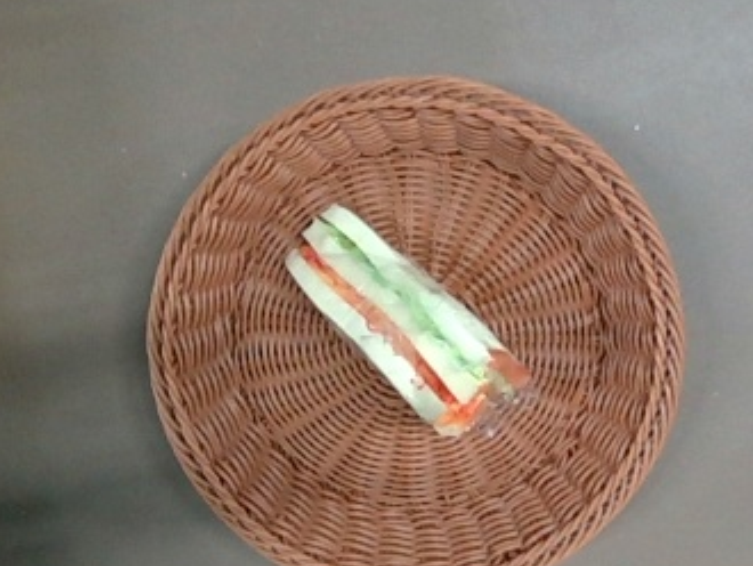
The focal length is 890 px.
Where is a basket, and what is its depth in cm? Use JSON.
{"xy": [224, 441], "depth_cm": 51.8}
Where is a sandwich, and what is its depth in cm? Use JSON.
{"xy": [402, 322], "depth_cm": 45.8}
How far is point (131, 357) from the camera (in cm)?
54.6
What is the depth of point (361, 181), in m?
0.517
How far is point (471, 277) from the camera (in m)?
0.520
